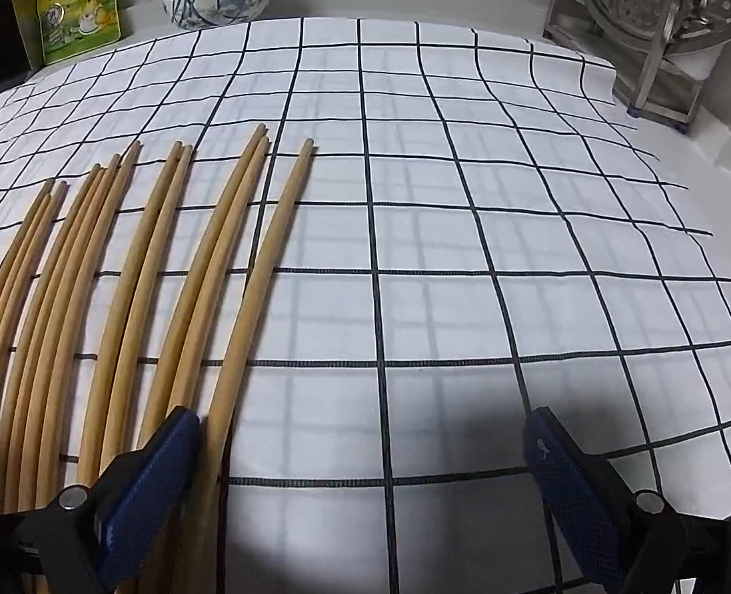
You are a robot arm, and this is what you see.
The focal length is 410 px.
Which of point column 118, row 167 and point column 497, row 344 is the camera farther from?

point column 118, row 167

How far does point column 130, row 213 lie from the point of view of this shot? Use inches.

6.6 in

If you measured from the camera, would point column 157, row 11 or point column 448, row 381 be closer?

point column 448, row 381

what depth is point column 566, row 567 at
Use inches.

3.5 in

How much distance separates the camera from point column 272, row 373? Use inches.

5.0 in

